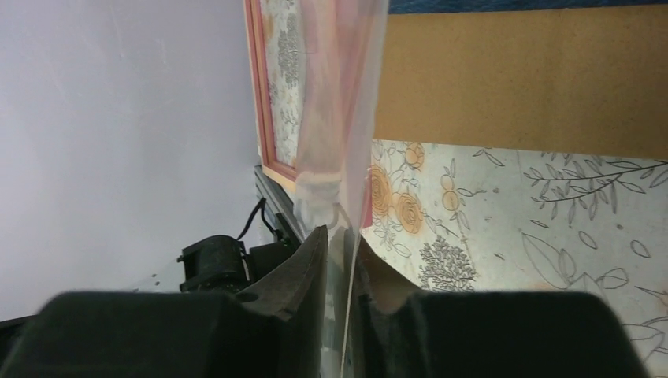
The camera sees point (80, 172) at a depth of 625mm.
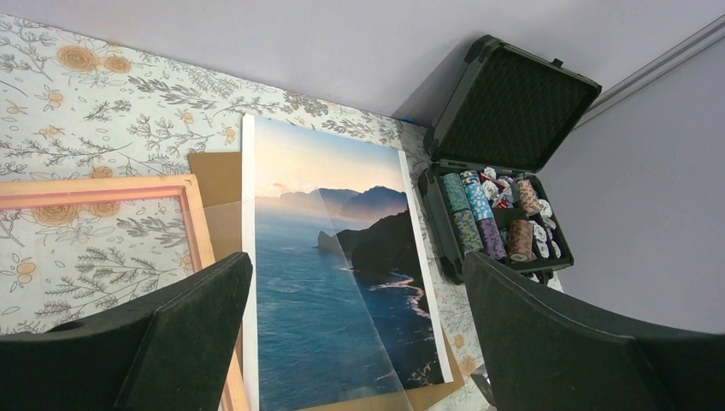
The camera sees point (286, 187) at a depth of 525mm.
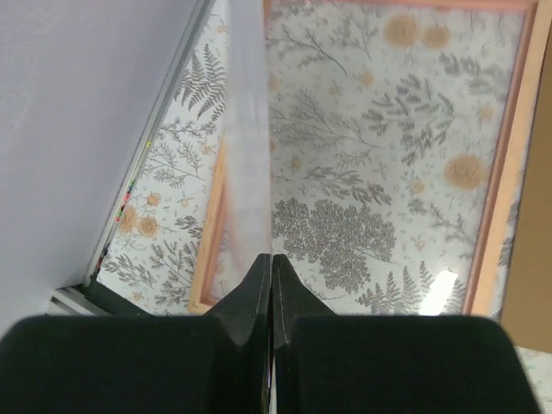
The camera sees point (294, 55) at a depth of 466mm.
